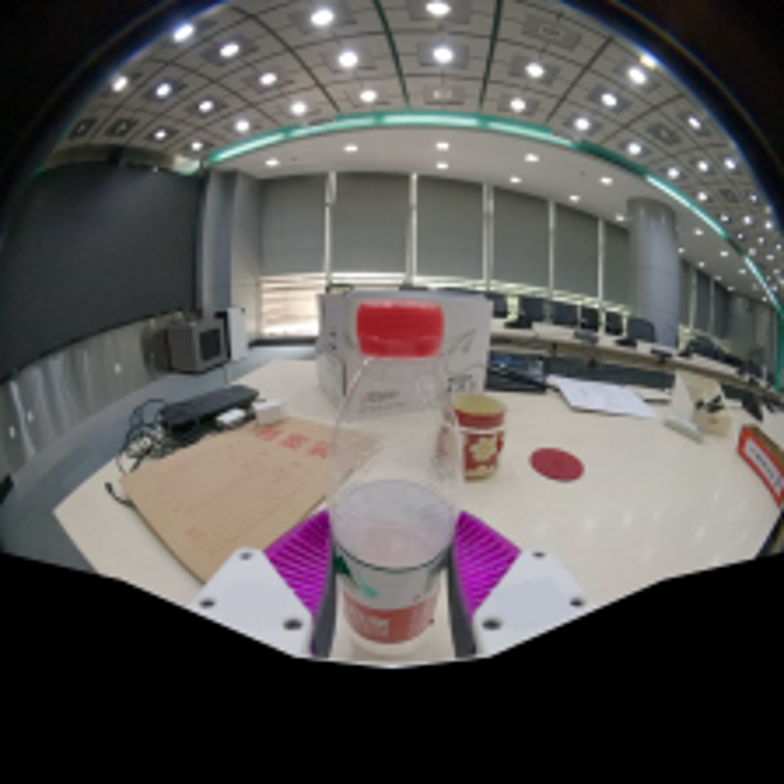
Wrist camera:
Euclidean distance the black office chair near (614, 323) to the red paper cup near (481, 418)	258 inches
